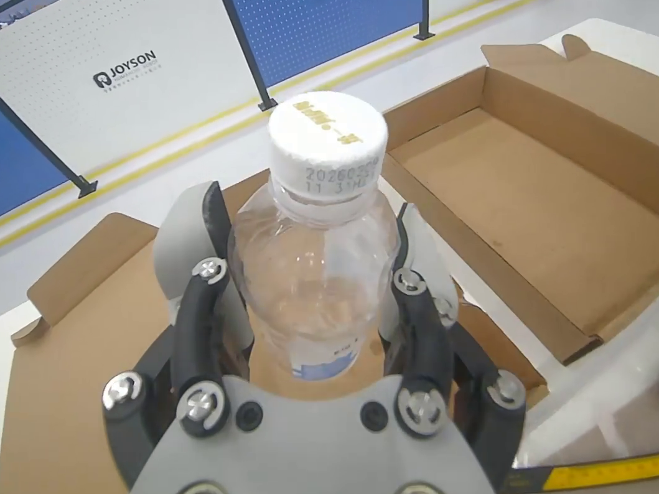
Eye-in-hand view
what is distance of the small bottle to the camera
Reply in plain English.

Approximately 9.5 cm.

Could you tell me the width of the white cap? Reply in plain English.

roughly 3.0 cm

